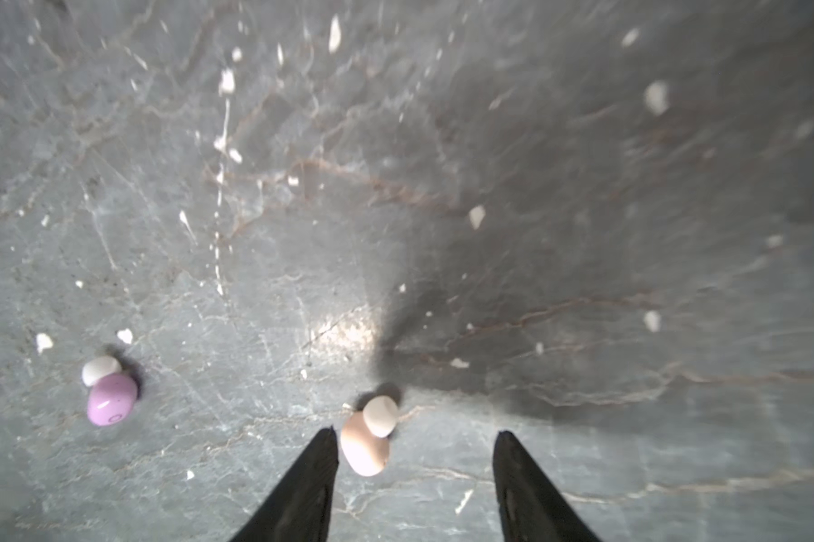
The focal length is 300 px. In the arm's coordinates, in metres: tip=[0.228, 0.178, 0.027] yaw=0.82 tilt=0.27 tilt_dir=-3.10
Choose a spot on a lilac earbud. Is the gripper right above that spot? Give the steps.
Lilac earbud: at (111, 399)
Spot straight below the gripper: (431, 404)
Offset right in the picture ≈ -0.134 m
Offset up in the picture ≈ -0.009 m
Picture right, in the arm's axes = (cos(yaw), sin(yaw)) = (cos(0.82), sin(0.82)) = (0.682, 0.731)
Picture up, in the arm's axes = (-sin(yaw), cos(yaw)) = (-0.731, 0.682)
Move = offset right × picture right + offset up × picture up = -0.134 × (0.682, 0.731) + (-0.009) × (-0.731, 0.682) = (-0.085, -0.104) m
New position = tip + move = (0.228, 0.178) + (-0.085, -0.104) = (0.143, 0.074) m
Distance to move = √((-0.085)² + (-0.104)²) = 0.134 m
Lined up (within 0.02 m)? 0.134 ≥ 0.02, so no
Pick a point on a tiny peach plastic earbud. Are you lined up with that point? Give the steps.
Tiny peach plastic earbud: at (363, 449)
Spot straight below the gripper: (431, 404)
Offset right in the picture ≈ -0.022 m
Offset up in the picture ≈ -0.013 m
Picture right, in the arm's axes = (cos(yaw), sin(yaw)) = (cos(0.82), sin(0.82)) = (0.682, 0.731)
Picture up, in the arm's axes = (-sin(yaw), cos(yaw)) = (-0.731, 0.682)
Move = offset right × picture right + offset up × picture up = -0.022 × (0.682, 0.731) + (-0.013) × (-0.731, 0.682) = (-0.006, -0.025) m
New position = tip + move = (0.228, 0.178) + (-0.006, -0.025) = (0.222, 0.153) m
Distance to move = √((-0.006)² + (-0.025)²) = 0.026 m
Lined up (within 0.02 m)? 0.026 ≥ 0.02, so no
